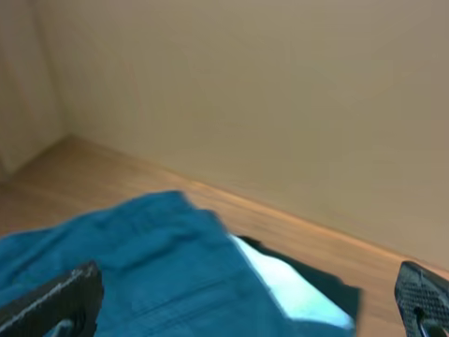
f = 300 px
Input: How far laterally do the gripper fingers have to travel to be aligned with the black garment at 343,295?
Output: Right by 4.1 inches
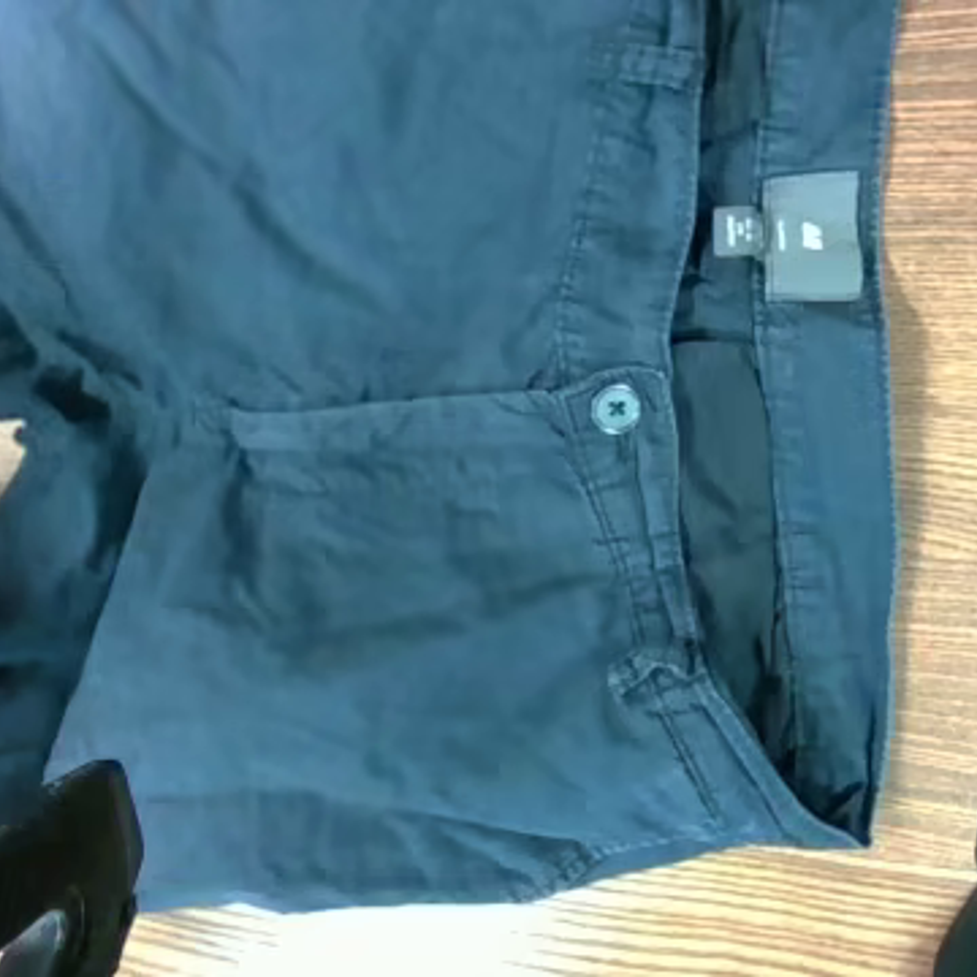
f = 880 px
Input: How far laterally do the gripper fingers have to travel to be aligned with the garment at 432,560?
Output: Left by 2.2 inches
